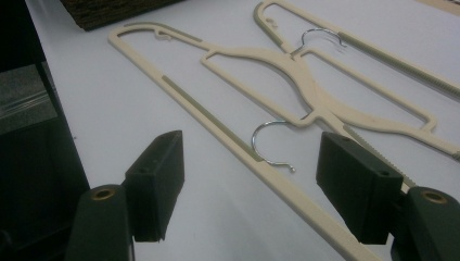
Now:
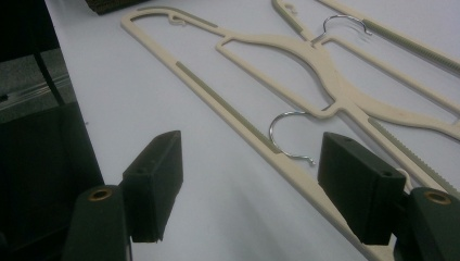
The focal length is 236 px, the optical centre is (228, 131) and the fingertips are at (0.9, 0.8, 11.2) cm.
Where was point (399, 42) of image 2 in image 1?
[371, 53]
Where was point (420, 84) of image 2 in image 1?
[390, 92]
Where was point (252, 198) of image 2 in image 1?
[236, 205]
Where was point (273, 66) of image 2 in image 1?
[255, 78]
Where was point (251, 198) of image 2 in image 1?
[235, 205]
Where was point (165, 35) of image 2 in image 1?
[151, 50]
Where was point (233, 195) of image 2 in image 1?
[219, 203]
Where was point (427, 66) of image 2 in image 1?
[397, 75]
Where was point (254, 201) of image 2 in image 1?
[238, 208]
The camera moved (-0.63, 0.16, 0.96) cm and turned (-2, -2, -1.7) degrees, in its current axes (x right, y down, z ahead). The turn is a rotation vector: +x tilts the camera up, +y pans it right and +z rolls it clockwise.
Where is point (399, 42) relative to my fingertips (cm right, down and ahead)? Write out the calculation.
In image 1: (371, 53)
Lens distortion: small
Without the rotation = (371, 53) rotated by (2, 2, 1.7) degrees = (387, 46)
Shift in x = 387 - 399 = -12 px
Pixels from centre = 387 - 228 = 159 px
Depth = (focal length * move right - pixels from centre * move ahead) / shift = (236 * (-0.63) - 159 * 0.96) / (-12) = (-148.68 - 152.64) / (-12) = -301.32 / (-12) = 25.1 cm
Right of the camera = (x - centre x) * depth / focal length = (399 - 228) * 25.1 / 236 = 18.2 cm
Down from the camera = (y - centre y) * depth / focal length = (42 - 131) * 25.1 / 236 = -9.5 cm
Offset = (right, down, depth) - fingertips = (18.2, -9.5, 25.1) - (0.9, 0.8, 11.2) = (17.3, -10.3, 13.9) cm
Would the fingertips close on that exact spot? no
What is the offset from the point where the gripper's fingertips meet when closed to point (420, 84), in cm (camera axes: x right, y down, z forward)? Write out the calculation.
In image 1: (390, 92)
Lens distortion: small
Without the rotation = (390, 92) rotated by (2, 2, 1.7) degrees = (405, 87)
Shift in x = 405 - 420 = -15 px
Pixels from centre = 405 - 228 = 177 px
Depth = (focal length * move right - pixels from centre * move ahead) / shift = (236 * (-0.63) - 177 * 0.96) / (-15) = (-148.68 - 169.92) / (-15) = -318.6 / (-15) = 21.2 cm
Right of the camera ≈ 17.4 cm
Down from the camera ≈ -4.3 cm
Offset = (right, down, depth) - fingertips = (17.4, -4.3, 21.2) - (0.9, 0.8, 11.2) = (16.5, -5.1, 10.0) cm
Would the fingertips close on that exact spot? no
